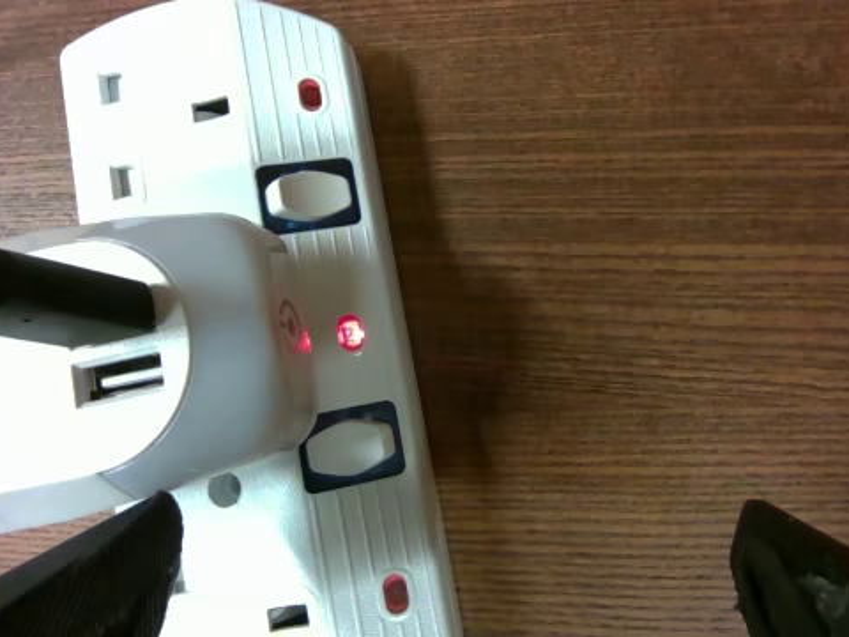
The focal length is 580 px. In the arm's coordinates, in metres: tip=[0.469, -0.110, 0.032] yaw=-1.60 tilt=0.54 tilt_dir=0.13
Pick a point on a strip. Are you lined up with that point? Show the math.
Strip: at (368, 529)
Going straight down, the gripper lands at: (473, 483)
Gap right in the image ≈ -0.020 m
Gap up in the image ≈ -0.007 m
Image right, in the arm's axes = (cos(yaw), sin(yaw)) = (cos(-1.60), sin(-1.60)) = (-0.029, -1.000)
Image up, in the arm's axes = (-sin(yaw), cos(yaw)) = (1.000, -0.029)
Move = gap right * image right + gap up * image up = -0.020 * (-0.029, -1.000) + (-0.007) * (1.000, -0.029) = (-0.006, 0.020) m
Target = tip + move = (0.469, -0.110) + (-0.006, 0.020) = (0.463, -0.090) m
Distance to move = sqrt((-0.006)^2 + 0.020^2) = 0.021 m
Lined up (within 0.02 m)? 0.021 >= 0.02, so no
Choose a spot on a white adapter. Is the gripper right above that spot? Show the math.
White adapter: at (92, 383)
Going straight down, the gripper lands at: (473, 483)
Gap right in the image ≈ -0.056 m
Gap up in the image ≈ 0.022 m
Image right, in the arm's axes = (cos(yaw), sin(yaw)) = (cos(-1.60), sin(-1.60)) = (-0.029, -1.000)
Image up, in the arm's axes = (-sin(yaw), cos(yaw)) = (1.000, -0.029)
Move = gap right * image right + gap up * image up = -0.056 * (-0.029, -1.000) + 0.022 * (1.000, -0.029) = (0.024, 0.055) m
Target = tip + move = (0.469, -0.110) + (0.024, 0.055) = (0.493, -0.055) m
Distance to move = sqrt(0.024^2 + 0.055^2) = 0.060 m
Lined up (within 0.02 m)? 0.060 >= 0.02, so no
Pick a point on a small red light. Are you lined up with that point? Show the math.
Small red light: at (351, 331)
Going straight down, the gripper lands at: (473, 483)
Gap right in the image ≈ -0.025 m
Gap up in the image ≈ 0.033 m
Image right, in the arm's axes = (cos(yaw), sin(yaw)) = (cos(-1.60), sin(-1.60)) = (-0.029, -1.000)
Image up, in the arm's axes = (-sin(yaw), cos(yaw)) = (1.000, -0.029)
Move = gap right * image right + gap up * image up = -0.025 * (-0.029, -1.000) + 0.033 * (1.000, -0.029) = (0.034, 0.024) m
Target = tip + move = (0.469, -0.110) + (0.034, 0.024) = (0.503, -0.086) m
Distance to move = sqrt(0.034^2 + 0.024^2) = 0.042 m
Lined up (within 0.02 m)? 0.042 >= 0.02, so no
